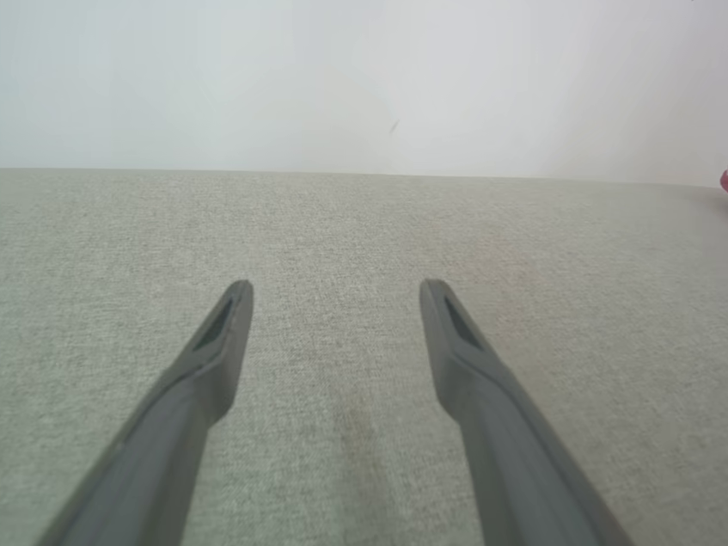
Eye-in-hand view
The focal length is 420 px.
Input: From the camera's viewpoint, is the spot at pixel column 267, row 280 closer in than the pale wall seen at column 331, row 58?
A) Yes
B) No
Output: A) Yes
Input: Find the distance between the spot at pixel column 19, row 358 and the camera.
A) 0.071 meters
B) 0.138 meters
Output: B) 0.138 meters
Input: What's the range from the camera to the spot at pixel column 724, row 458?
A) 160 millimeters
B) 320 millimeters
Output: A) 160 millimeters
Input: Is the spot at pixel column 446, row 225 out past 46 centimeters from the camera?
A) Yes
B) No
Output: B) No
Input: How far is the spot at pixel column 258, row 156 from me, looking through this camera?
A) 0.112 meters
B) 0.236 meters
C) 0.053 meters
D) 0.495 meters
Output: D) 0.495 meters
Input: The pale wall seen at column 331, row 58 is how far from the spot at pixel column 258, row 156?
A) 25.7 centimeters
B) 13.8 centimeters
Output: B) 13.8 centimeters
